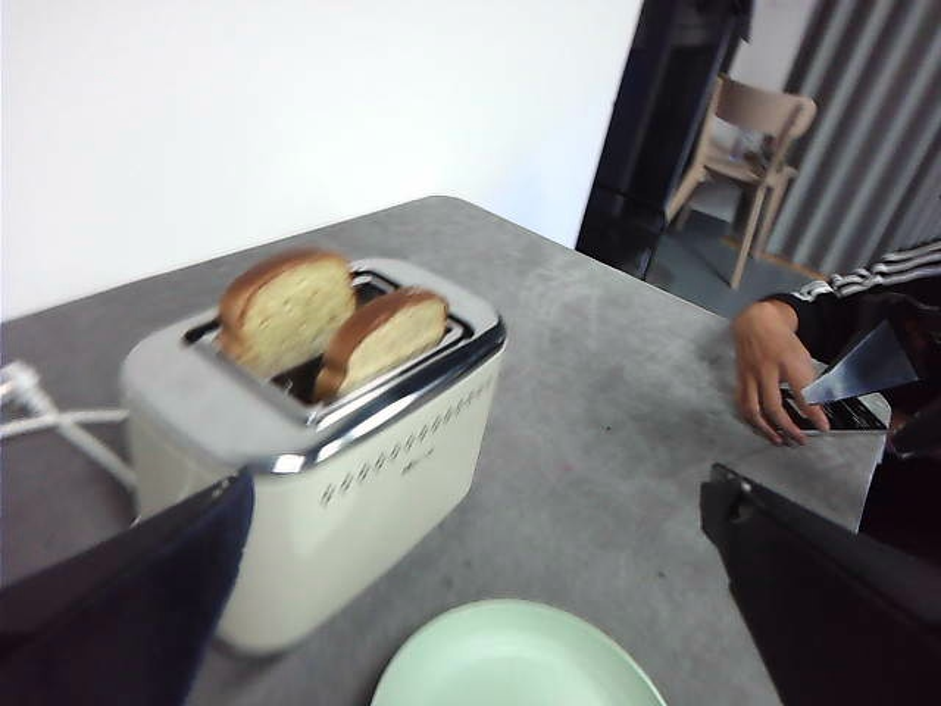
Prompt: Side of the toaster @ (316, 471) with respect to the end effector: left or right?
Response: left

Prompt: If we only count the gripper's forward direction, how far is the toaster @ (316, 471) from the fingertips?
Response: approx. 20.4 cm

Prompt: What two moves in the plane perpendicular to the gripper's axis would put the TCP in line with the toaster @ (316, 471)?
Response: left by 8.9 cm, down by 11.6 cm

